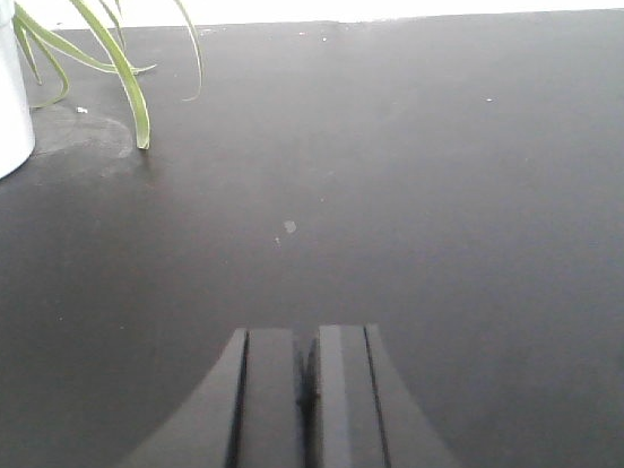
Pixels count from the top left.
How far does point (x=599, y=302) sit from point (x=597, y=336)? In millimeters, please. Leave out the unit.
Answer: 27
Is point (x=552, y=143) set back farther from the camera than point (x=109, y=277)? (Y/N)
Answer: Y
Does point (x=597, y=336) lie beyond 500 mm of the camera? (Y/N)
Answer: N
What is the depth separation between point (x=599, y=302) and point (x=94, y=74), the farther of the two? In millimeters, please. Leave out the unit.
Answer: 310
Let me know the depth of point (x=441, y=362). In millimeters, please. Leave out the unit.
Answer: 282
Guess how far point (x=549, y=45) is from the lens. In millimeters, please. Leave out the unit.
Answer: 648
